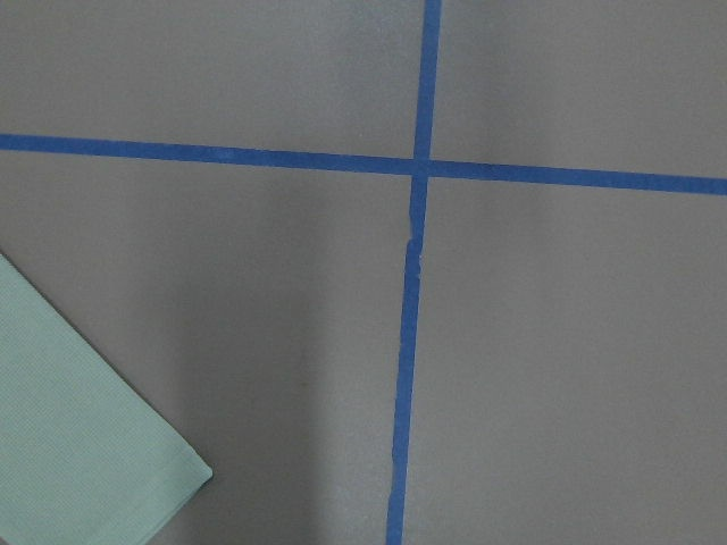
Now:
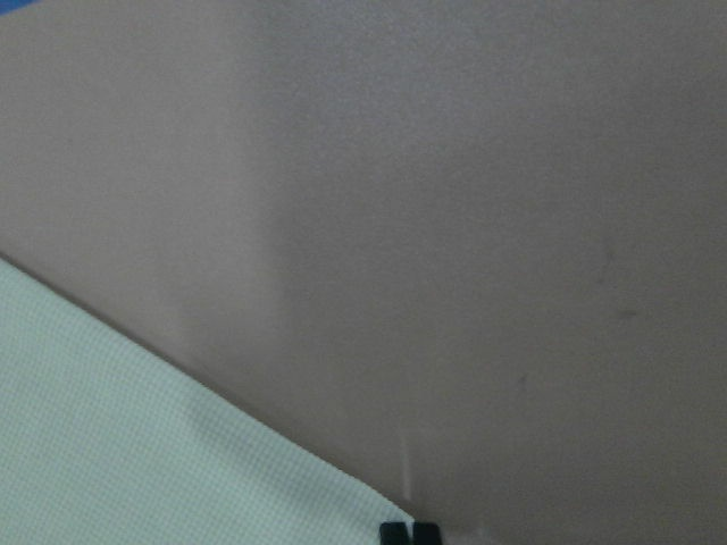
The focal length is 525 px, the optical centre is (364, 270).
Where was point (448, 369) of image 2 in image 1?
[223, 386]
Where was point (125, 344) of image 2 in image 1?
[70, 331]
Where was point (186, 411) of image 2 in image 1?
[91, 372]
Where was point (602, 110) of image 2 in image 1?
[318, 296]
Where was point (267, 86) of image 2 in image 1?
[180, 234]
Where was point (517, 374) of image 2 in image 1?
[252, 396]
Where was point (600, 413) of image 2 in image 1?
[281, 422]
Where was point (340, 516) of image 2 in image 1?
[152, 440]
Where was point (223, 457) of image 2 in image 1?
[103, 399]
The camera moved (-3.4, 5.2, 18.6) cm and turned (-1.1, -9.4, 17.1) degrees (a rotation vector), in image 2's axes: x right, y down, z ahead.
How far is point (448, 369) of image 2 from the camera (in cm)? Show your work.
Match in image 1: (223, 386)
Lens distortion: small
With the camera's turn undone = (223, 386) rotated by (1.1, 9.4, -17.1) degrees = (349, 396)
Shift in x = 349 - 448 = -99 px
Pixels from centre = 349 - 364 = -15 px
Depth = (focal length × move right - pixels from centre × move ahead) / shift = (525 × (-3.4) - (-15) × 18.6) / (-99) = (-1785 - (-279)) / (-99) = -1506 / (-99) = 15.2 cm
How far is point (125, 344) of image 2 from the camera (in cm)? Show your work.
Match in image 1: (70, 331)
Lens distortion: small
With the camera's turn undone = (70, 331) rotated by (1.1, 9.4, -17.1) degrees = (200, 383)
Shift in x = 200 - 125 = 75 px
Pixels from centre = 200 - 364 = -164 px
Depth = (focal length × move right - pixels from centre × move ahead) / shift = (525 × (-3.4) - (-164) × 18.6) / 75 = (-1785 - (-3050.4)) / 75 = 1265.4 / 75 = 16.9 cm
